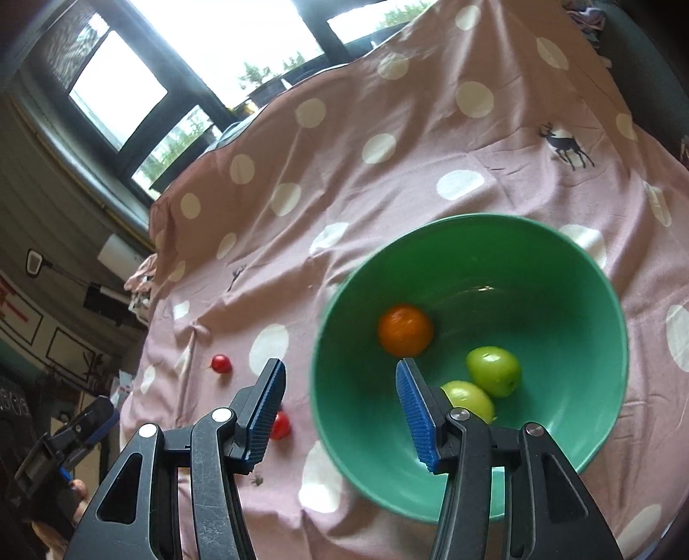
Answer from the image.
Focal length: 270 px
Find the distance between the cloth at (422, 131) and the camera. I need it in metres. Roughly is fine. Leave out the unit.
0.38
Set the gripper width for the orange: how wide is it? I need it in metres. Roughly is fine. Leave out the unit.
0.04
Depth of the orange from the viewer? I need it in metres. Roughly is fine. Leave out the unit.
0.20
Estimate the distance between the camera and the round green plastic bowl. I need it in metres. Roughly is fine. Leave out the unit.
0.19
